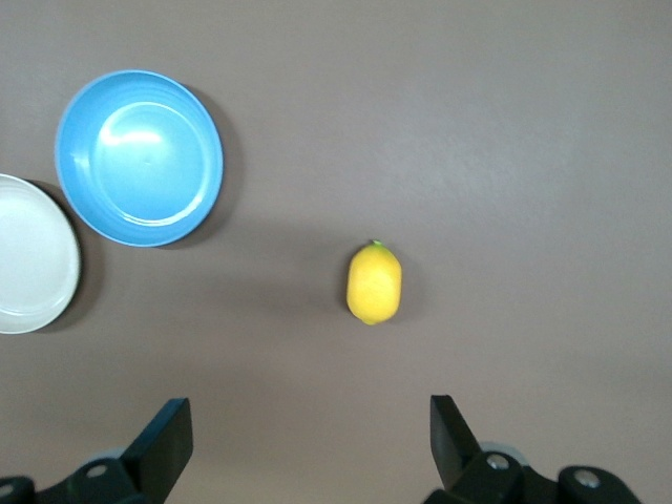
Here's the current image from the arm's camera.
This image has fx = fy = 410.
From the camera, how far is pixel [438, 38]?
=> It's roughly 439 mm from the lens.
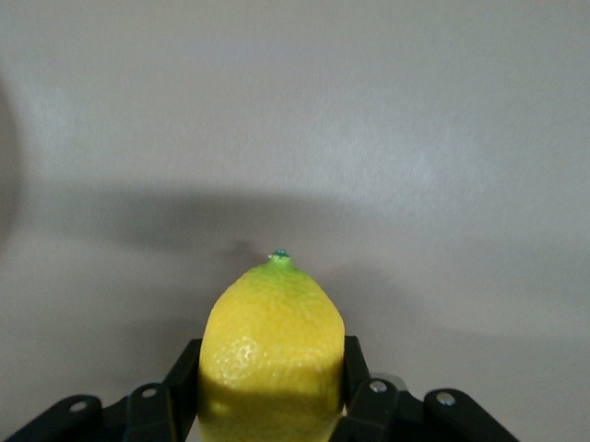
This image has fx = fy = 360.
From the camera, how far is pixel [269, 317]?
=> It's roughly 128 mm from the lens.
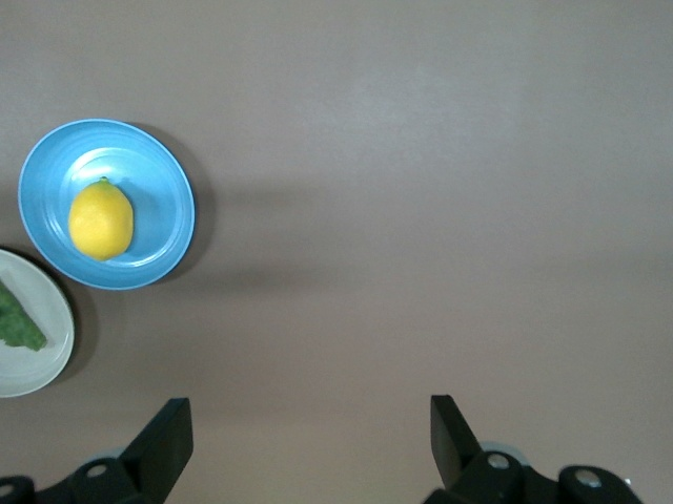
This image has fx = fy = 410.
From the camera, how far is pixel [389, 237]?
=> It's roughly 509 mm from the lens.
